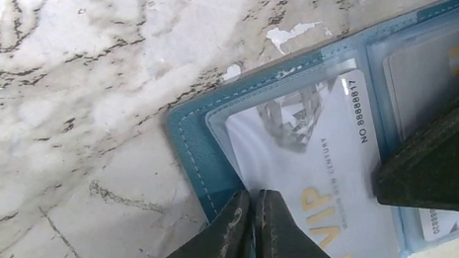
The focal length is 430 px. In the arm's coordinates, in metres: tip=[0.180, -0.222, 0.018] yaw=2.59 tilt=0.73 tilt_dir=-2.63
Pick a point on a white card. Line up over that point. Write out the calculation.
White card: at (304, 145)
Where the gripper would land: (249, 191)
Gap right in the picture ~ 0.019 m
Gap up in the picture ~ 0.017 m
Picture right, in the arm's axes = (cos(yaw), sin(yaw)) = (cos(2.59), sin(2.59)) = (-0.852, 0.524)
Picture up, in the arm's axes = (-sin(yaw), cos(yaw)) = (-0.524, -0.852)
Move = gap right * picture right + gap up * picture up = 0.019 * (-0.852, 0.524) + 0.017 * (-0.524, -0.852) = (-0.025, -0.005) m
Goal = tip + move = (0.180, -0.222) + (-0.025, -0.005) = (0.155, -0.227) m
Distance to move = sqrt((-0.025)**2 + (-0.005)**2) = 0.025 m
Already lined up (within 0.02 m)? 0.025 >= 0.02, so no
